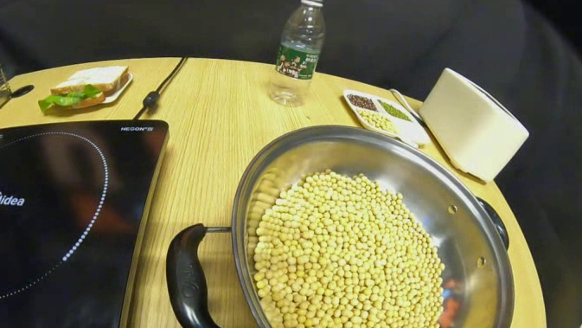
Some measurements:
Q1. Compare the depth of the point at (413, 303) and the point at (166, 116). Which is farther?
(A) the point at (413, 303) (B) the point at (166, 116)
A1. B

Q2. So how far away from us is the point at (62, 119) in this picture?
(A) 0.421 m (B) 0.297 m
A2. B

Q3. What is the true 3D distance from the point at (191, 202) to the point at (413, 303)?
(A) 0.136 m (B) 0.239 m (C) 0.077 m
A3. B

Q4. Farther one, the point at (29, 254) or the point at (191, 202)?
(A) the point at (191, 202) (B) the point at (29, 254)
A4. A

